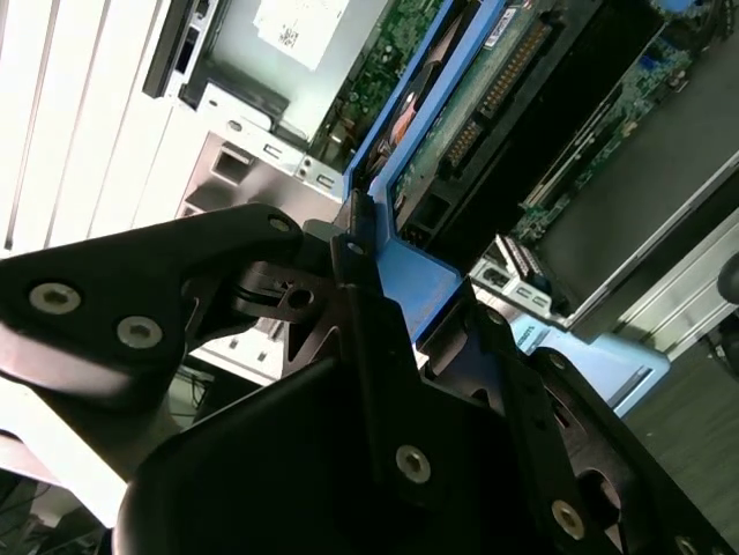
Input: Estimate how far from the lens point x=473, y=319 is.
A: 4.9 centimetres B: 7.8 centimetres C: 3.1 centimetres D: 12.3 centimetres
Output: D
Input: Work out which of point x=331, y=269 and point x=34, y=409 is closer to the camera.
A: point x=34, y=409 B: point x=331, y=269
Output: A
Input: What is the depth value of point x=270, y=41?
A: 26.6 centimetres B: 12.9 centimetres
Output: A
Input: which of point x=79, y=221 and point x=232, y=481 does the camera see from farther away
A: point x=232, y=481 B: point x=79, y=221
Output: B
Input: Is point x=674, y=197 in excess of 17 centimetres from the lens?
A: Yes B: No
Output: A
Input: How far is point x=79, y=221 away from point x=674, y=197?
A: 56.6 centimetres B: 262.1 centimetres C: 121.8 centimetres D: 564.0 centimetres
Output: A
